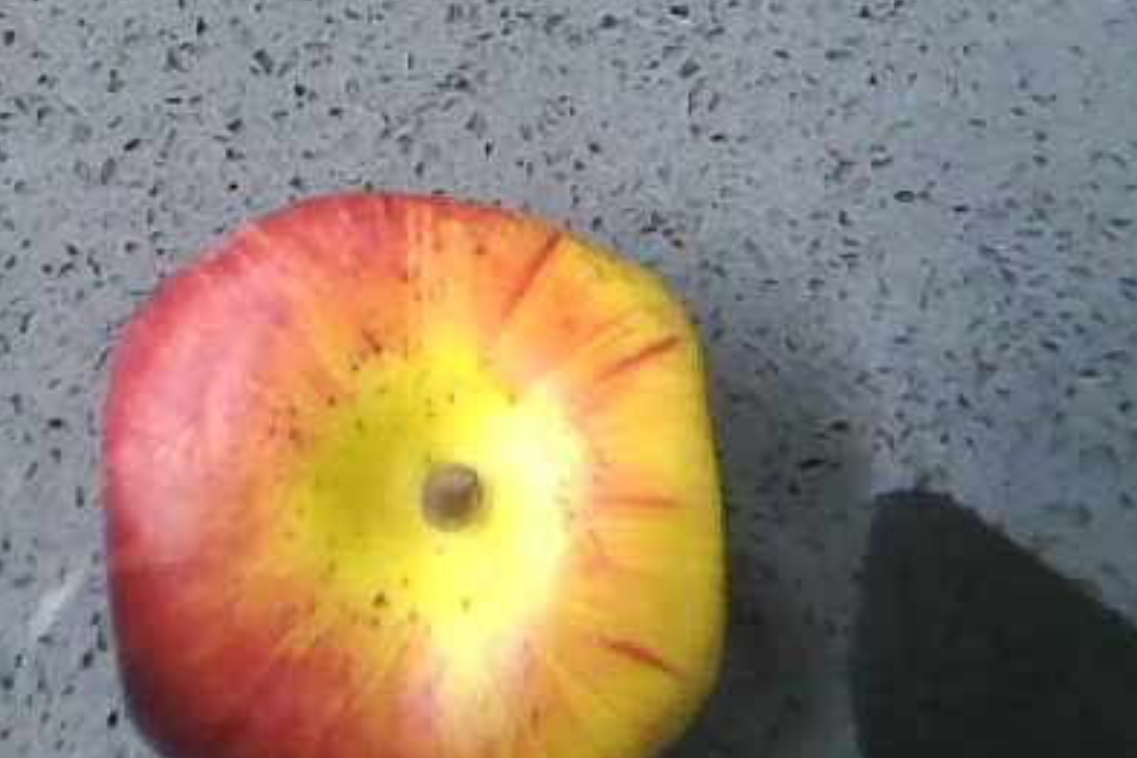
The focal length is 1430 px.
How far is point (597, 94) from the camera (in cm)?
21.1
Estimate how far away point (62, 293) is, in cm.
19.9
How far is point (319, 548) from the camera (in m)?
0.135
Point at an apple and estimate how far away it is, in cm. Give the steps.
Position in the image: (412, 493)
Endpoints: (105, 516), (718, 516)
Size in pixels = 718 - 105 = 613 px
Actual size ≈ 5.9 cm
Depth = focal length × actual size / size in pixels = 1430 × 5.9 / 613 = 13.8 cm
